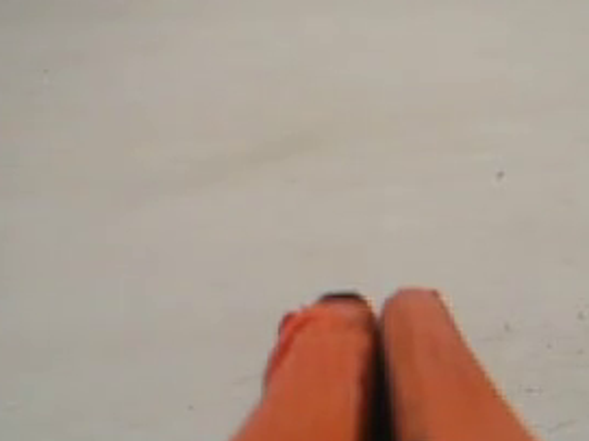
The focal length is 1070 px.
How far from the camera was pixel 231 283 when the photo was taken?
44.5cm

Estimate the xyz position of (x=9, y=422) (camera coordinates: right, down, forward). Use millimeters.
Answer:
(-99, 69, 396)

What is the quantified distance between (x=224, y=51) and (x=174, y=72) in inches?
1.33

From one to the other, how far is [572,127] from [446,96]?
69 millimetres

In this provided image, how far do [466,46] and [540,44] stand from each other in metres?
0.04

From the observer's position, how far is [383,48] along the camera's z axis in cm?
59.9

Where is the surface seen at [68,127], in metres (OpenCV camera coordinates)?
(-0.117, -0.049, 0.561)

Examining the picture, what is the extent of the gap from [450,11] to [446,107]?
0.11m

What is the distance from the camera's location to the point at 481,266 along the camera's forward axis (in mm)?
438

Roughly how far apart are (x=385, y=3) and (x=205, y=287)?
0.28 metres

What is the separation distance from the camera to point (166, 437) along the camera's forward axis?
382mm

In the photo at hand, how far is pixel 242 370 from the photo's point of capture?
1.326 feet

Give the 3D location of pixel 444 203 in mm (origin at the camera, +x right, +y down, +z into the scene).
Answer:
(67, -8, 476)

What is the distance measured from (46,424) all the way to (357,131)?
21.4 cm

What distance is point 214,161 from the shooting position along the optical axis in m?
0.52

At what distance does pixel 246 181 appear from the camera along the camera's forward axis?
503 millimetres

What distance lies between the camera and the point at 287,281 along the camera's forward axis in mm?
443

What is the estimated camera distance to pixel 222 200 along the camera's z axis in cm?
49.4
